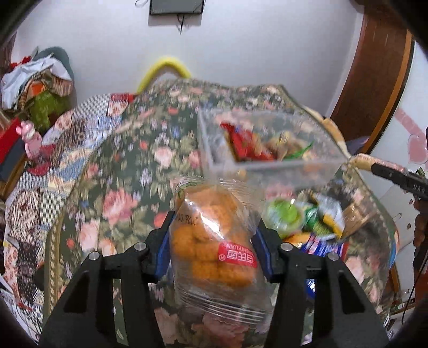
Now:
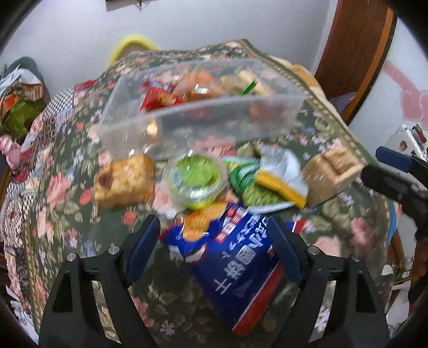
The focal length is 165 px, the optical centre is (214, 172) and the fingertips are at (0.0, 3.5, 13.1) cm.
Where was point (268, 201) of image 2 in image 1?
[325, 232]
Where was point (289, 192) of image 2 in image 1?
[336, 228]
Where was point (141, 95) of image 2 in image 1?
[217, 133]
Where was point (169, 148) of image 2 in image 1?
[249, 187]
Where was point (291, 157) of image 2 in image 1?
[338, 205]
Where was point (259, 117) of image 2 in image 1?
[311, 172]
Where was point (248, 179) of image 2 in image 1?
[313, 218]
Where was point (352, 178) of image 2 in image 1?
[369, 219]
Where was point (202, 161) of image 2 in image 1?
[288, 205]
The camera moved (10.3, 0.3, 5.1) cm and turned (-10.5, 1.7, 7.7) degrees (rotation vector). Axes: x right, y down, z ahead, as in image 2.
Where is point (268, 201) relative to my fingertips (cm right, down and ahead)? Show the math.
Match in image 1: (325, 232)
Lens distortion: too large to triangulate
Depth: about 13.8 cm
Right of the camera: about 4.7 cm
Down from the camera: about 2.5 cm
Offset = (right, down, depth) - fingertips = (4.7, 2.5, 13.8) - (0.0, 3.5, 13.1) = (4.7, -1.0, 0.7) cm
Would the fingertips close on that exact spot? maybe
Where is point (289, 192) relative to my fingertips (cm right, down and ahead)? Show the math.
Match in image 1: (336, 228)
Lens distortion: too large to triangulate
Depth: about 13.8 cm
Right of the camera: about 6.8 cm
Down from the camera: about 1.7 cm
Offset = (right, down, depth) - fingertips = (6.8, 1.7, 13.8) - (0.0, 3.5, 13.1) = (6.8, -1.8, 0.7) cm
Would the fingertips close on that exact spot? no
